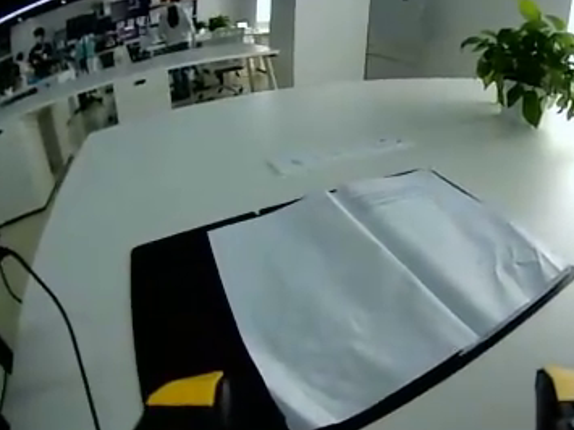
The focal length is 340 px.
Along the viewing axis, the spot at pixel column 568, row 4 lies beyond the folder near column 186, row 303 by 111.7 centimetres.
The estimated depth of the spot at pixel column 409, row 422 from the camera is 21.4 centimetres.
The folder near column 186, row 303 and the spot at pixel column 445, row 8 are 326.0 centimetres apart.
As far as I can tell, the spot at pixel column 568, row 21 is 152.5 centimetres from the camera.
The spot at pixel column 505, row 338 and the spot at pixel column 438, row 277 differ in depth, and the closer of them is the spot at pixel column 505, row 338.
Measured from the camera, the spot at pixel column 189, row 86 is 419.9 centimetres away.
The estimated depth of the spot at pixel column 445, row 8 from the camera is 246.7 centimetres.
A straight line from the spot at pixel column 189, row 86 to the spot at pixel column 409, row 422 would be 461.7 centimetres long.
